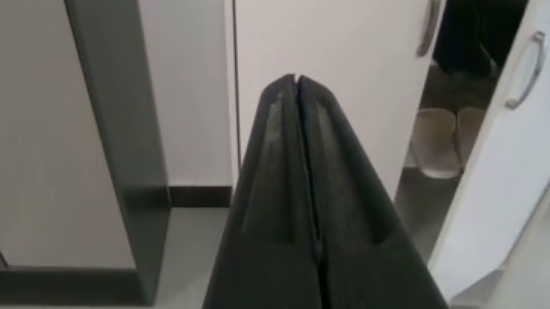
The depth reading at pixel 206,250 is 1.22 m.
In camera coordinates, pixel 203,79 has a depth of 1.06 m.
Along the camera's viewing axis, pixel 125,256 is 0.98 m out.
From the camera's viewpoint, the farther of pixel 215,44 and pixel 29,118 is pixel 215,44.
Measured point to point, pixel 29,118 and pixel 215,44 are 0.39 m apart.
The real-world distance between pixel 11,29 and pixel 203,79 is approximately 0.47 m.
